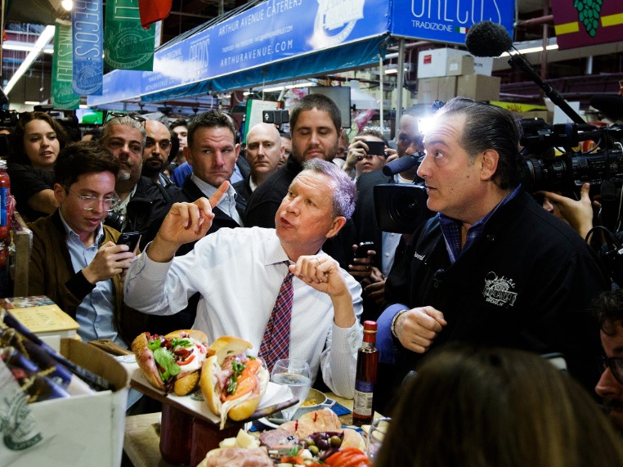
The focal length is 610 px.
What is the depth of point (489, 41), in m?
2.551
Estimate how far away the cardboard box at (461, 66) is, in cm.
525.4
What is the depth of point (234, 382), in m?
1.507
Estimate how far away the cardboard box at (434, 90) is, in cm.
553.1
